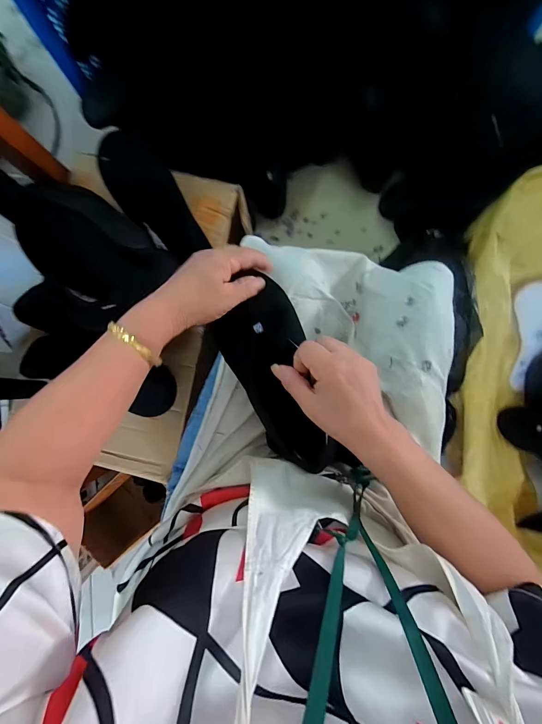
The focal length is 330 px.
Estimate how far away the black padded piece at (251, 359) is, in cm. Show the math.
Opposite edges: (232, 276), (327, 466)
Physical size ~ 24.8 cm
Apparent size = sqrt((327 - 232)**2 + (466 - 276)**2) = 212 px
Distance = focal length * physical size / apparent size = 330 * 24.8 / 212 = 38.6 cm
